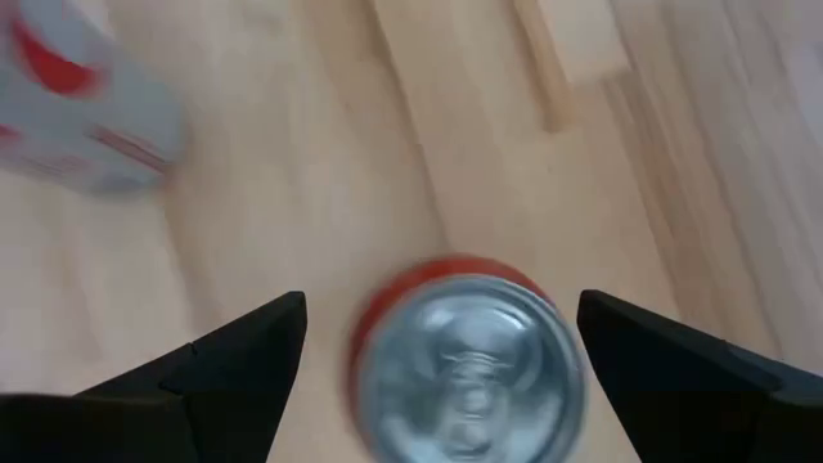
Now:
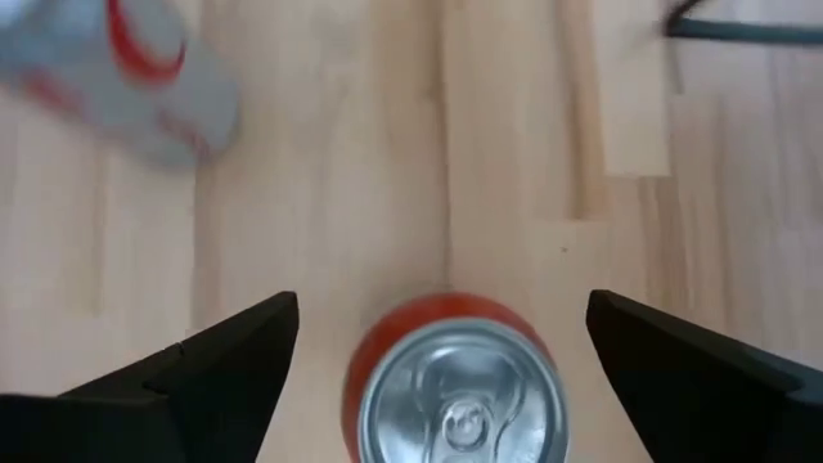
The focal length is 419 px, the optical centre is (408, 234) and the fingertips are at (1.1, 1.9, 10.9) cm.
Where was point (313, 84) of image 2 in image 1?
[251, 72]
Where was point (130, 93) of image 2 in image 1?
[58, 111]
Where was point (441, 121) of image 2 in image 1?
[393, 78]
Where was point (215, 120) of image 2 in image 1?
[161, 132]
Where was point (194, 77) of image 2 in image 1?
[125, 86]
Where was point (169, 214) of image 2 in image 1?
[136, 239]
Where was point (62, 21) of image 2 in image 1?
out of view
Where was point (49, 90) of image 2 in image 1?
out of view
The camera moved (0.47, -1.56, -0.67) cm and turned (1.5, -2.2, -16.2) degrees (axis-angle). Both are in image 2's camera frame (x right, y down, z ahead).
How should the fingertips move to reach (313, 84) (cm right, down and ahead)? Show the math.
Same point in image 1: (251, 72)
Lens distortion: small
Corrected for the turn = (251, 72) rotated by (-1.5, 2.2, 16.2) degrees = (319, 52)
Parallax in y = 52 - 84 = -32 px
Pixels from centre = 52 - 234 = -182 px
Depth = (focal length × move down - pixels from centre × move ahead) / parallax = (419 × (-1.56) - (-182) × (-0.67)) / (-32) = (-653.64 - 121.94) / (-32) = -775.58 / (-32) = 24.2 cm
Right of the camera = (x - centre x) × depth / focal length = (313 - 408) × 24.2 / 419 = -5.5 cm
Down from the camera = (y - centre y) × depth / focal length = (84 - 234) × 24.2 / 419 = -8.7 cm
Offset = (right, down, depth) - fingertips = (-5.5, -8.7, 24.2) - (1.1, 1.9, 10.9) = (-6.6, -10.6, 13.3) cm
Between the fingers? no
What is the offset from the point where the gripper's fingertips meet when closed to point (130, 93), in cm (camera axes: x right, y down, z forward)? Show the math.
Same point in image 1: (58, 111)
Lens distortion: small
Corrected for the turn = (58, 111) rotated by (-1.5, 2.2, 16.2) degrees = (132, 39)
Parallax in y = 39 - 93 = -54 px
Pixels from centre = 39 - 234 = -195 px
Depth = (focal length × move down - pixels from centre × move ahead) / parallax = (419 × (-1.56) - (-195) × (-0.67)) / (-54) = (-653.64 - 130.65) / (-54) = -784.29 / (-54) = 14.5 cm
Right of the camera ≈ -9.8 cm
Down from the camera ≈ -5.0 cm
Offset = (right, down, depth) - fingertips = (-9.8, -5.0, 14.5) - (1.1, 1.9, 10.9) = (-10.9, -6.9, 3.6) cm
Between the fingers? no
